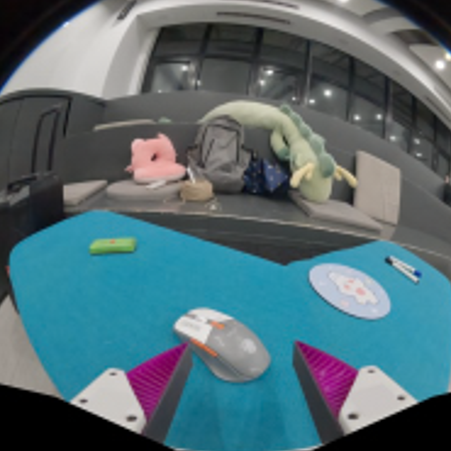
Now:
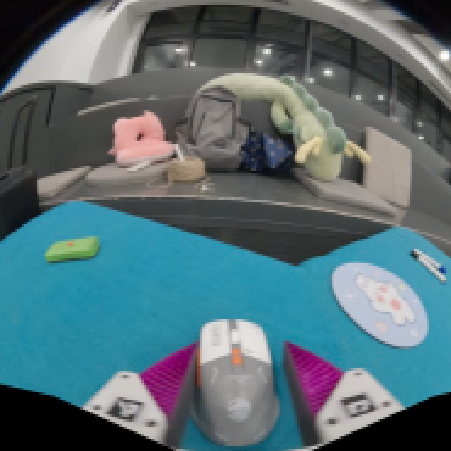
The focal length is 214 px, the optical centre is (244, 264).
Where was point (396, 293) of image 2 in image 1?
[362, 284]
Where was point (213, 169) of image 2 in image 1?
[220, 191]
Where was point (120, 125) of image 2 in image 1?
[137, 145]
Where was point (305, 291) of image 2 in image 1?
[289, 279]
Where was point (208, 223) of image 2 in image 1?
[216, 236]
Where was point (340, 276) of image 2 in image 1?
[316, 272]
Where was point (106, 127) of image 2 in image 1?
[123, 146]
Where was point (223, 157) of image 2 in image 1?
[228, 180]
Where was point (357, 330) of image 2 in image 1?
[325, 304]
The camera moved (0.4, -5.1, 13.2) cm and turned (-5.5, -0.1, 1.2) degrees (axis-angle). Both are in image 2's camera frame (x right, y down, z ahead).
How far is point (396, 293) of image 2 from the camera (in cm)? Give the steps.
In image 1: (362, 284)
Lens distortion: too large to triangulate
Depth ≈ 30.0 cm
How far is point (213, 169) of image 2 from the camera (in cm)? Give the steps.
In image 1: (220, 191)
Lens distortion: too large to triangulate
Depth ≈ 90.2 cm
